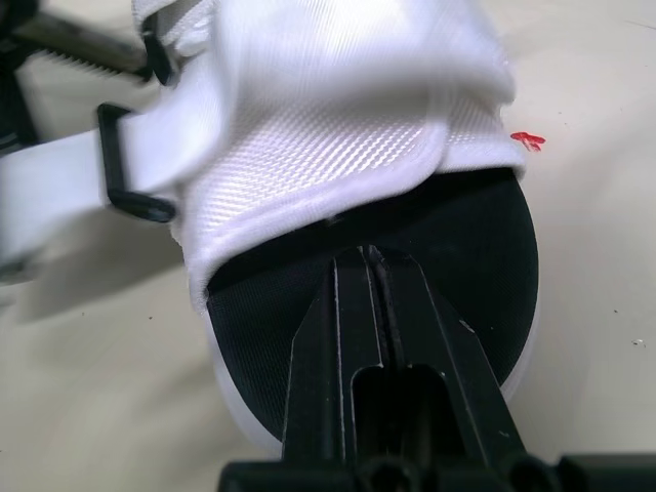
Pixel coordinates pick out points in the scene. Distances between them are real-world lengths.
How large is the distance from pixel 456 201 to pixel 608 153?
7.8 cm

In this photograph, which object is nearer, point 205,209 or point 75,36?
point 205,209

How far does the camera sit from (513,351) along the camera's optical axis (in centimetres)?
10.0

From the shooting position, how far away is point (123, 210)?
4.29 inches

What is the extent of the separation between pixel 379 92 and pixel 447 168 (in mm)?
27

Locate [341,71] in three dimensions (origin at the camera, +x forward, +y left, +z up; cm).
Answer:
(8.0, -0.2, 3.5)

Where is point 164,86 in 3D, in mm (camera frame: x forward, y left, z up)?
(121, 50, 49)

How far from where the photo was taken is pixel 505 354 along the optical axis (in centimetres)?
10.0

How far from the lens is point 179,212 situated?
4.33 inches

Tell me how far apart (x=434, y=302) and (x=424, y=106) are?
0.163ft

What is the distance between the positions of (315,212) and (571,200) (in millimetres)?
87

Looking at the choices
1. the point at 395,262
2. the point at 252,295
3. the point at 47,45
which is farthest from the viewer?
the point at 47,45

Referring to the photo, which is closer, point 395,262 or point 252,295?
point 395,262

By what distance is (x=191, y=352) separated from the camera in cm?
10.4

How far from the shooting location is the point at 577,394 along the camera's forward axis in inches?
3.63

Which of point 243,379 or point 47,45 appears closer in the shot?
point 243,379

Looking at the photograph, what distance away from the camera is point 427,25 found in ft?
0.27

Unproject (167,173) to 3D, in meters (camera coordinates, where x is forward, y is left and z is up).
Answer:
(0.104, 0.042, 0.019)

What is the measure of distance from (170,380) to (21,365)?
4.7 centimetres

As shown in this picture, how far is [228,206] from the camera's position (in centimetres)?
9.4

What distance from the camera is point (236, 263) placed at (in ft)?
0.32

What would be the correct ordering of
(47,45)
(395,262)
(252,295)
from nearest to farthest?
(395,262), (252,295), (47,45)

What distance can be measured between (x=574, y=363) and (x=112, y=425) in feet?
0.37
